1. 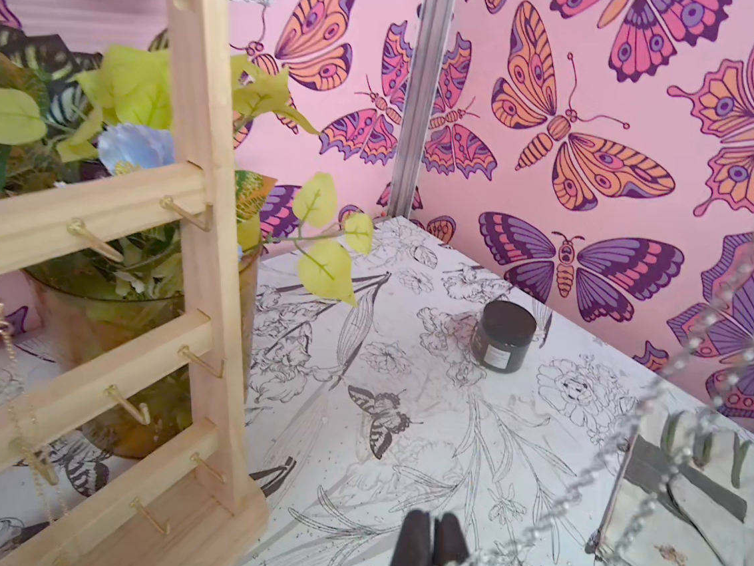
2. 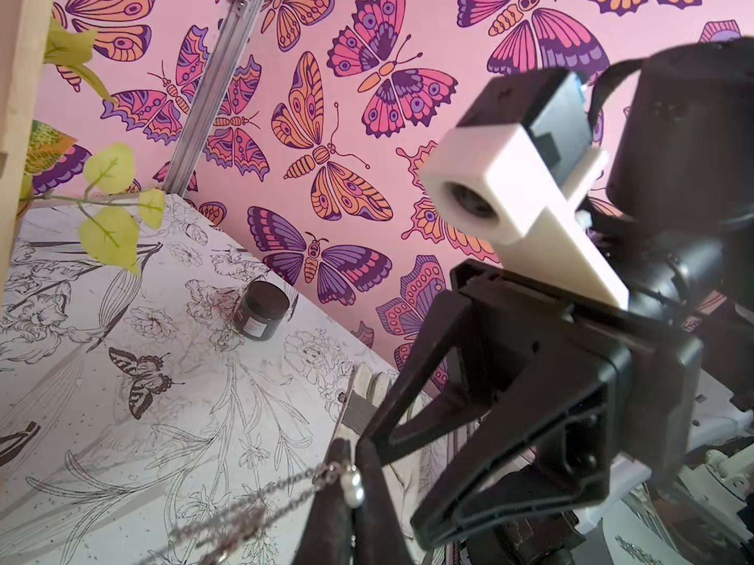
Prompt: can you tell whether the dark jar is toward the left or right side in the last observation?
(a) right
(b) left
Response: b

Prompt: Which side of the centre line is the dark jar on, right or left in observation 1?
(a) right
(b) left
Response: a

